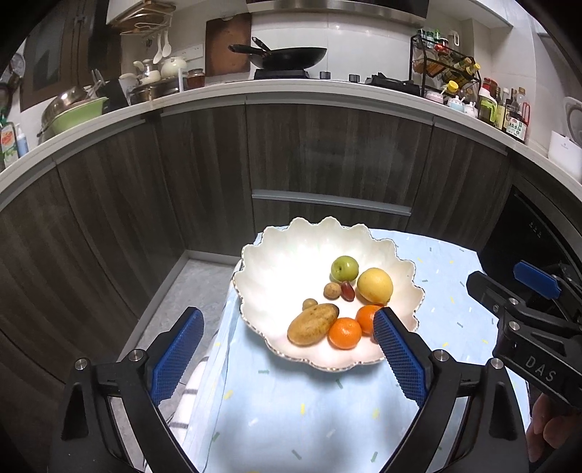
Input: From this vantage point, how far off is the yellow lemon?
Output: ~32.2 centimetres.
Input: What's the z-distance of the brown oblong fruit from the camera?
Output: ~27.6 centimetres.
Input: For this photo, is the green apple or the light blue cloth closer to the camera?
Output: The light blue cloth.
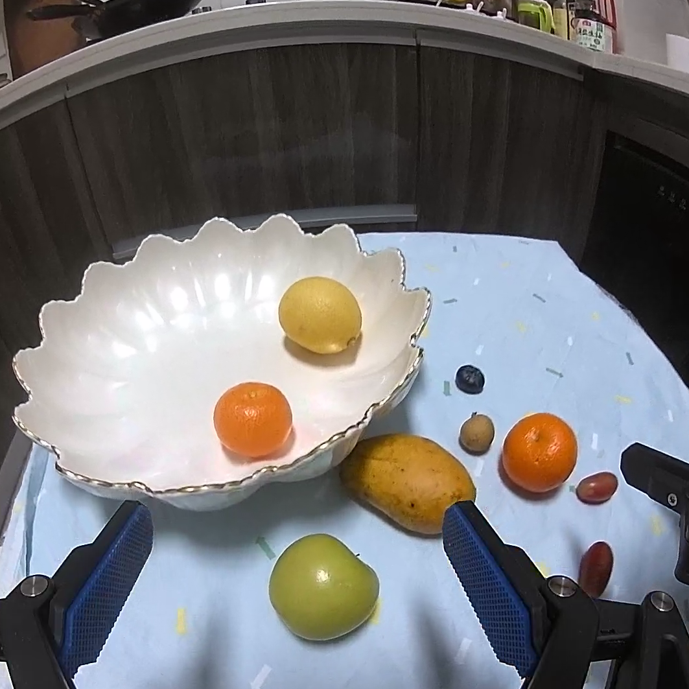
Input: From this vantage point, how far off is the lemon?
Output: ~26.4 centimetres.
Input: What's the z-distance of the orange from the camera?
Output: ~21.4 centimetres.
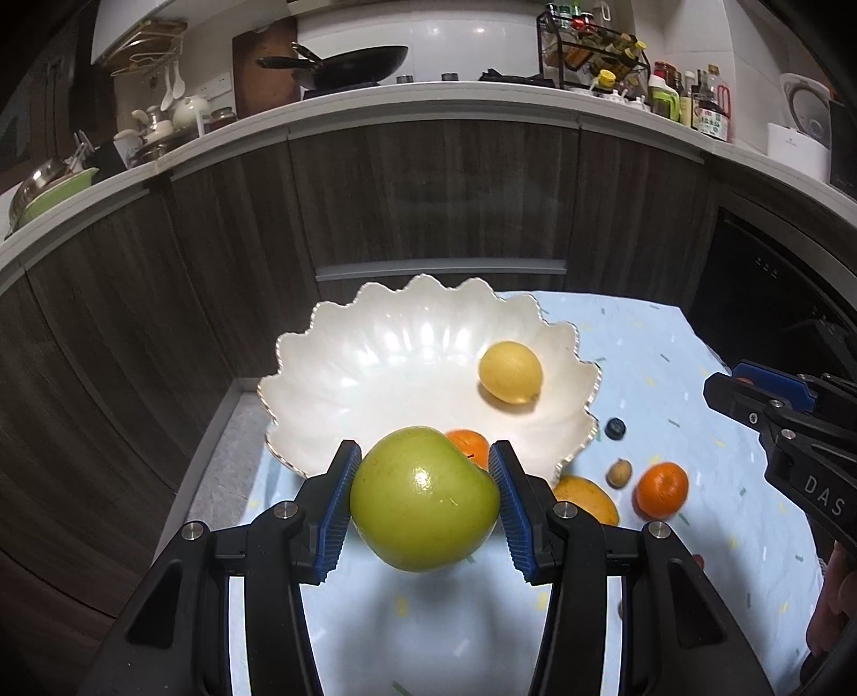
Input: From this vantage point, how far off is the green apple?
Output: ~8.3 centimetres.
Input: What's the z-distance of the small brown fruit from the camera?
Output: ~22.8 centimetres.
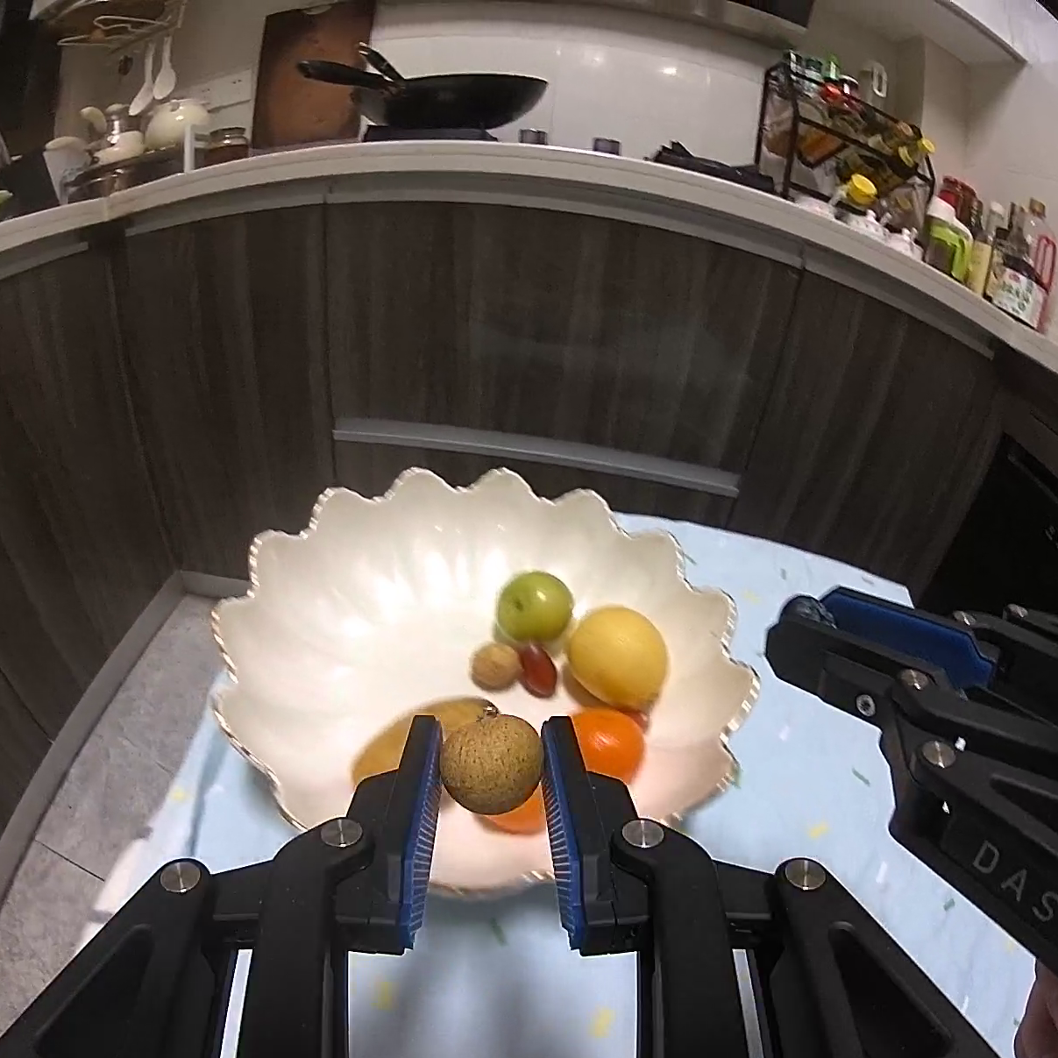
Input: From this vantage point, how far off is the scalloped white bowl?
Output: ~32.9 centimetres.
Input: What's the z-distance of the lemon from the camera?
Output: ~28.6 centimetres.
